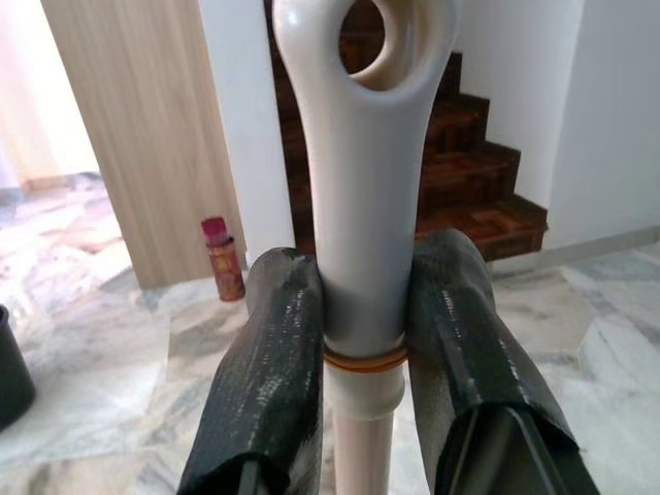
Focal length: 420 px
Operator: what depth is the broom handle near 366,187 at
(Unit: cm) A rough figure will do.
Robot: ~7 centimetres
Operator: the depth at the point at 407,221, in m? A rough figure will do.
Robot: ~0.08 metres
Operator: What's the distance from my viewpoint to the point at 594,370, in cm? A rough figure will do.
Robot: ~111 centimetres
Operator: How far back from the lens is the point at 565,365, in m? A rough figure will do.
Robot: ~1.13 metres
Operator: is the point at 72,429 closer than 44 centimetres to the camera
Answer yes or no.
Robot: no
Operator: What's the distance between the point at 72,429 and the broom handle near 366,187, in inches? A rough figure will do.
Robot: ~52 inches
